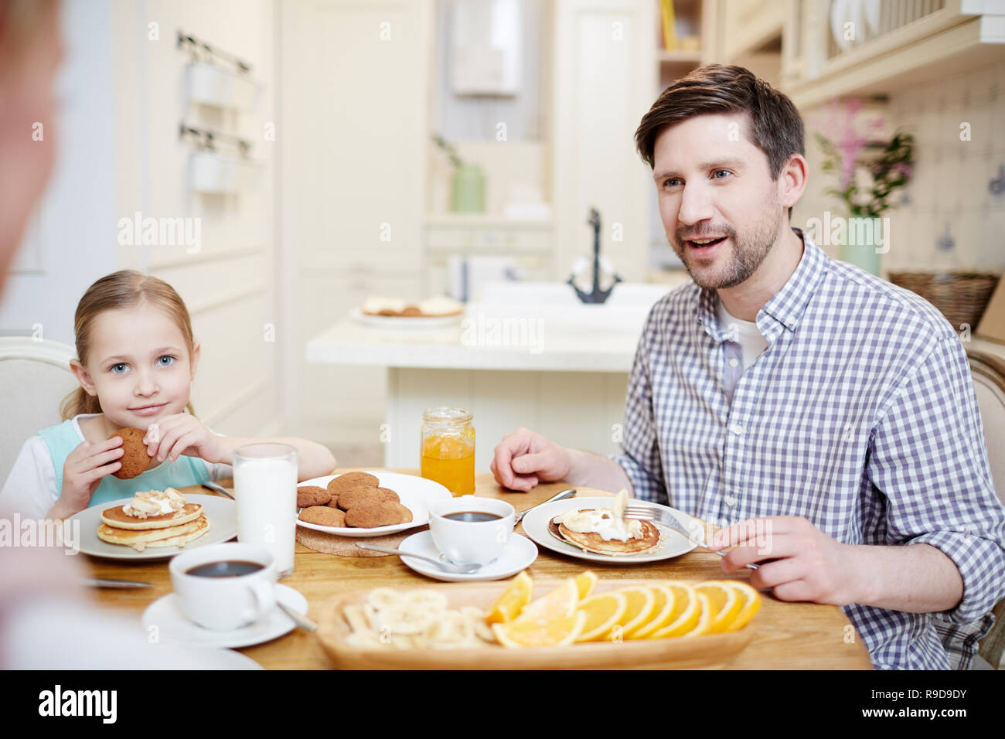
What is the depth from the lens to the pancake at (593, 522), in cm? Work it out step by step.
Edge pixels: (551, 522), (659, 541)
True span parallel to the image plane: about 12.8 cm
Span in the image = sqrt((659 - 551)^2 + (541 - 522)^2) = 110 px
Focal length: about 810 px
Distance = focal length * true span / span in the image = 810 * 12.8 / 110 = 94.3 cm
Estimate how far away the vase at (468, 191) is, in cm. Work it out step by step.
Edge pixels: (468, 162), (468, 213)
True span parallel to the image plane: about 30.3 cm
Span in the image = 213 - 162 = 51 px
Distance = focal length * true span / span in the image = 810 * 30.3 / 51 = 481.2 cm
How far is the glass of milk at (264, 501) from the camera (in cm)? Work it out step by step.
Edge pixels: (279, 443), (279, 578)
True span parallel to the image plane: about 14.1 cm
Span in the image = 578 - 443 = 135 px
Distance = focal length * true span / span in the image = 810 * 14.1 / 135 = 84.6 cm
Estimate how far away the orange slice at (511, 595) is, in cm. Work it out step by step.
Edge pixels: (529, 575), (488, 624)
True span parallel to the image plane: about 5.5 cm
Span in the image = sqrt((529 - 488)^2 + (624 - 575)^2) = 64 px
Distance = focal length * true span / span in the image = 810 * 5.5 / 64 = 69.6 cm
